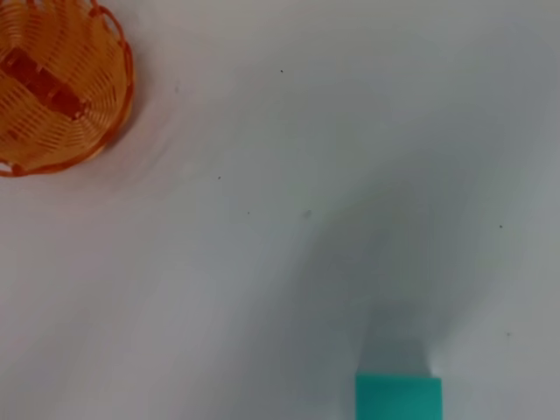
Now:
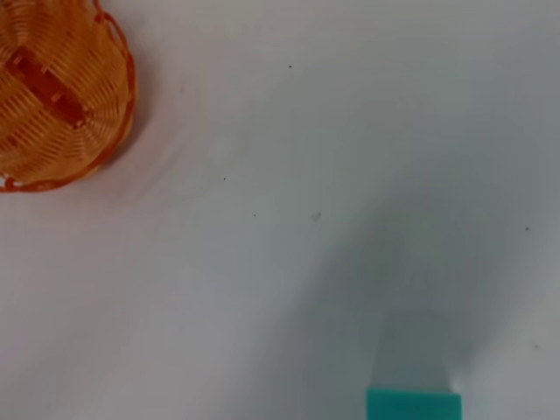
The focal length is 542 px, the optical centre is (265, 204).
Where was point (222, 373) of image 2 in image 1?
[218, 352]
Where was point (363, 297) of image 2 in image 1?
[350, 279]
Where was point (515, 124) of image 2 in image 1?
[490, 118]
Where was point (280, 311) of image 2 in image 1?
[272, 294]
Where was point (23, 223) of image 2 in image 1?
[23, 211]
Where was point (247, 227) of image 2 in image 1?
[240, 214]
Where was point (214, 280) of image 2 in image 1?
[210, 265]
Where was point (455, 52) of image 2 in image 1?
[435, 50]
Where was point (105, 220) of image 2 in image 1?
[104, 209]
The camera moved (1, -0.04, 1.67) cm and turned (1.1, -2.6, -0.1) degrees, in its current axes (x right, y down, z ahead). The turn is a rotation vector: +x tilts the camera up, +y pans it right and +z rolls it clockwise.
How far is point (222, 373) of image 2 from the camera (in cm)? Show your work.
In image 1: (218, 352)
Lens distortion: small
Corrected for the turn = (218, 352) rotated by (-1.1, 2.6, 0.1) degrees = (242, 363)
Shift in x = 242 − 222 = 20 px
Pixels from centre = 242 − 265 = -23 px
Depth = (focal length × move right − pixels from centre × move ahead) ÷ shift = (542 × 1 − (-23) × 1.67) ÷ 20 = (542 − (-38.41)) ÷ 20 = 580.41 ÷ 20 = 29.0 cm
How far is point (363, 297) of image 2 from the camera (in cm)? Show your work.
In image 1: (350, 279)
Lens distortion: small
Corrected for the turn = (350, 279) rotated by (-1.1, 2.6, 0.1) degrees = (376, 290)
Shift in x = 376 − 363 = 13 px
Pixels from centre = 376 − 265 = 111 px
Depth = (focal length × move right − pixels from centre × move ahead) ÷ shift = (542 × 1 − 111 × 1.67) ÷ 13 = (542 − 185.37) ÷ 13 = 356.63 ÷ 13 = 27.4 cm
